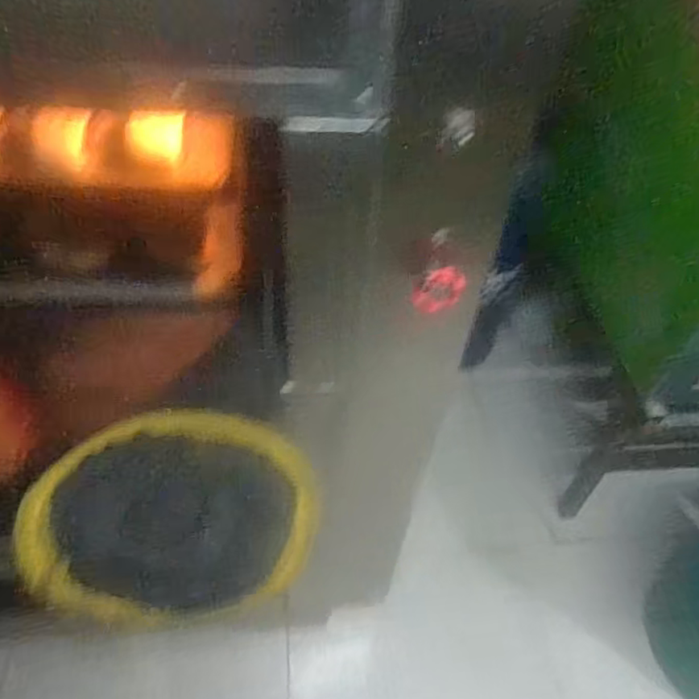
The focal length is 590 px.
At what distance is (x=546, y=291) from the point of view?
1598 millimetres

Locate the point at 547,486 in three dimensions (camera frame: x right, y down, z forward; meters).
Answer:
(0.512, 0.355, 1.516)

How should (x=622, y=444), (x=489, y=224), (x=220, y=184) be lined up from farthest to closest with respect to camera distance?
(x=489, y=224) → (x=622, y=444) → (x=220, y=184)

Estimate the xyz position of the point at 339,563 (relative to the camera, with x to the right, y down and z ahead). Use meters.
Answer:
(-0.023, 0.491, 1.344)

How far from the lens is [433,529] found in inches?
55.09

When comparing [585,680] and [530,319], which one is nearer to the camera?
[585,680]

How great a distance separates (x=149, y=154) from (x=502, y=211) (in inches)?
46.05

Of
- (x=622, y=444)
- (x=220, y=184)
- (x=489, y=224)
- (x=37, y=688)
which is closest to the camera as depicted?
(x=220, y=184)

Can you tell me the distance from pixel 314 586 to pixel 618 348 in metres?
0.904

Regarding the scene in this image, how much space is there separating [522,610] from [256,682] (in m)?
0.610

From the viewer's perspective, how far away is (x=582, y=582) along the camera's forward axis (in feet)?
4.584

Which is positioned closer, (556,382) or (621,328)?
(621,328)

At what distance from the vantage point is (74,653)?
1.242 m

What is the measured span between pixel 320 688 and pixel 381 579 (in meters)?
0.256

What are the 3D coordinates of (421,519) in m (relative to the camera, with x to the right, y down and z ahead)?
(0.172, 0.405, 1.400)

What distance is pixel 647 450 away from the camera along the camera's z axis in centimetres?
136.9

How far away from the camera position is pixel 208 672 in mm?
1226

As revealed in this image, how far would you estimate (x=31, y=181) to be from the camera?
631 millimetres

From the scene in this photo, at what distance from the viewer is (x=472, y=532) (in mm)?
1409

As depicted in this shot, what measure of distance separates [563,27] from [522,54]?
0.110 m

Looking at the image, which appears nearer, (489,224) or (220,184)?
(220,184)

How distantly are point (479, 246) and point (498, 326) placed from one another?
0.806 ft

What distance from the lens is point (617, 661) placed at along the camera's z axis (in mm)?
1272
